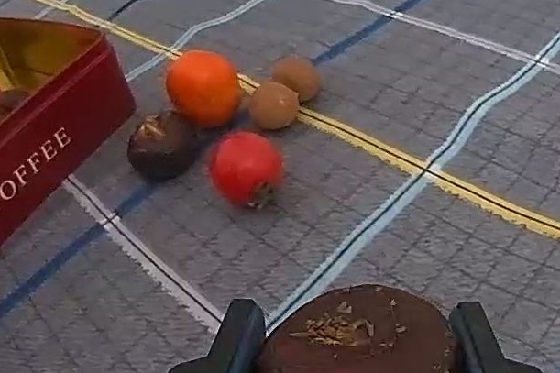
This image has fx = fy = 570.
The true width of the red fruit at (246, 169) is 3.2 cm.
